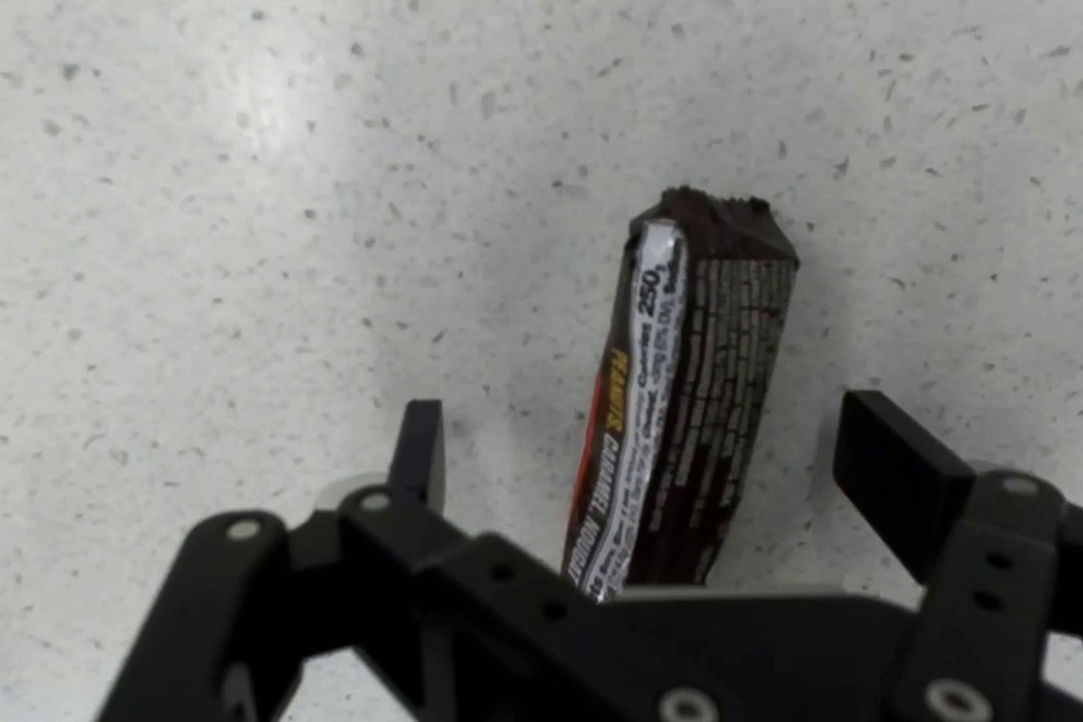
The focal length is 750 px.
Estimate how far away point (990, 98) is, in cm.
15.1
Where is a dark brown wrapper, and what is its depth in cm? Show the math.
Pixel: (690, 393)
Endpoints: (597, 382), (760, 417)
Size in the image = √((760 - 597)² + (417 - 382)²) = 167 px
True size ≈ 3.4 cm
Distance from the camera = focal length · true size / size in the image = 750 · 3.4 / 167 = 15.3 cm
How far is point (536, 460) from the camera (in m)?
0.181
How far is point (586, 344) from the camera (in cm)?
17.0
